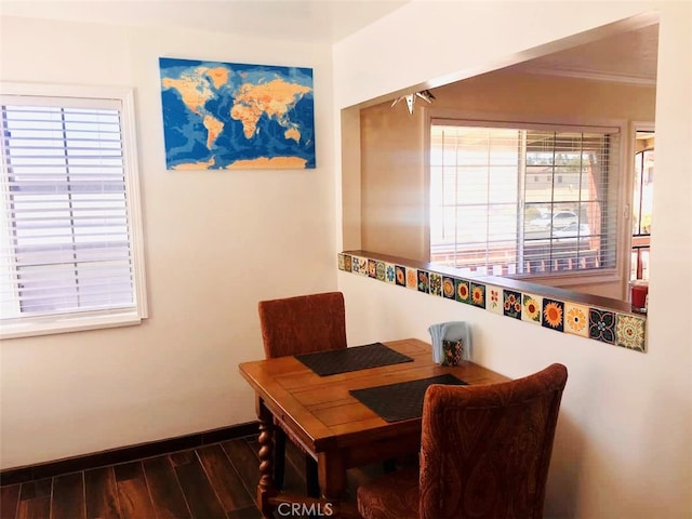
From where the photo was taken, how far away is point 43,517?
2.62 m

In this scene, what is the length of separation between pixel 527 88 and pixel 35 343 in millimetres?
3504

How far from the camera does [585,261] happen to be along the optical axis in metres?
4.53

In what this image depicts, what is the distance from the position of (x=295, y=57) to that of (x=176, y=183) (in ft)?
3.30

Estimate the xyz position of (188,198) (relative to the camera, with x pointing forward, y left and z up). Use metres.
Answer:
(3.14, 0.87, 0.34)

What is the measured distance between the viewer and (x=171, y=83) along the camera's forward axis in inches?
119

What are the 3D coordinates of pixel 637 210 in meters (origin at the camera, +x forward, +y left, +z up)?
(5.24, -2.68, 0.45)

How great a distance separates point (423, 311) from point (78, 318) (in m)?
1.78

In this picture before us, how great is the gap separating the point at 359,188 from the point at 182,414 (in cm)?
168

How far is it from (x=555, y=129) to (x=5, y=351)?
381 cm

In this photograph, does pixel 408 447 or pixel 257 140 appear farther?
pixel 257 140

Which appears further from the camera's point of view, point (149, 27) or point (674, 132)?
point (149, 27)

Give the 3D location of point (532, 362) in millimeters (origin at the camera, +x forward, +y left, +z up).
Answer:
(2113, -692, -383)

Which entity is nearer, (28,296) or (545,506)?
(545,506)

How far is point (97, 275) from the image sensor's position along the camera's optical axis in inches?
118

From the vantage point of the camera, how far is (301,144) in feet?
11.0

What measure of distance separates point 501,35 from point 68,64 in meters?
2.09

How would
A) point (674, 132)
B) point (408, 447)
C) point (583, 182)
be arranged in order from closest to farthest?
point (674, 132), point (408, 447), point (583, 182)

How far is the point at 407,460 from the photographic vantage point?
8.77 feet

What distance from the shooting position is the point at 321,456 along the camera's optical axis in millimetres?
1837

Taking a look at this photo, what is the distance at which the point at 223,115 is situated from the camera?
10.3 ft

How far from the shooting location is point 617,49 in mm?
3350

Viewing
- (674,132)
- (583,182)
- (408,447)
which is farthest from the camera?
(583,182)
